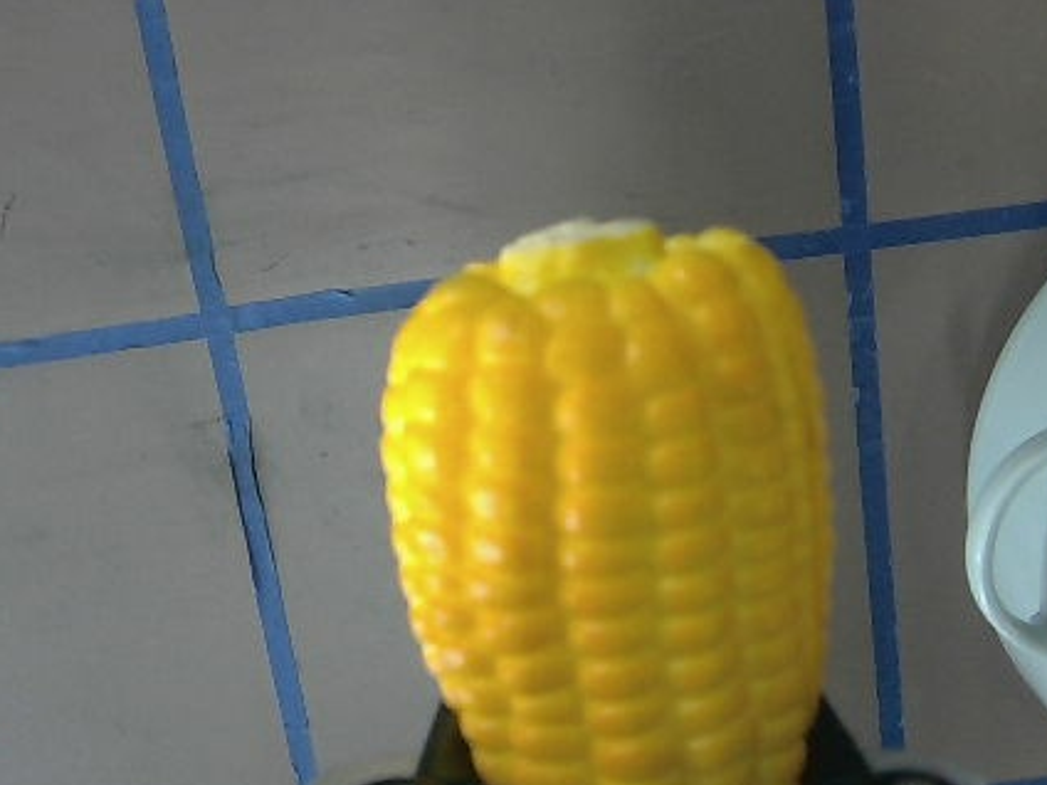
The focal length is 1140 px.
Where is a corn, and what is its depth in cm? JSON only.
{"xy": [606, 450], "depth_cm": 10.8}
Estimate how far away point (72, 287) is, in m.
0.428
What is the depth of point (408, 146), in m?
0.413
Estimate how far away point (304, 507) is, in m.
0.446
